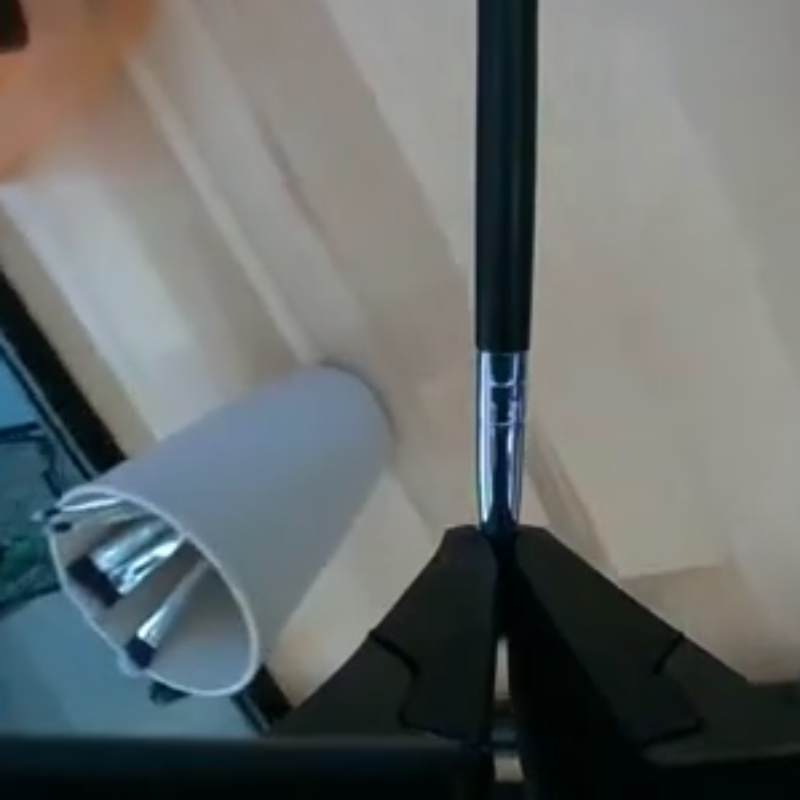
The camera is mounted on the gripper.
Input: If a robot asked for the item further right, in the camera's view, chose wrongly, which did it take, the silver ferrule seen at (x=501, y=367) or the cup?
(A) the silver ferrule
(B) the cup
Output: (B) the cup
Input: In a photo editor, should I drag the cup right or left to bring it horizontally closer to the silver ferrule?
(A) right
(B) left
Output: (A) right
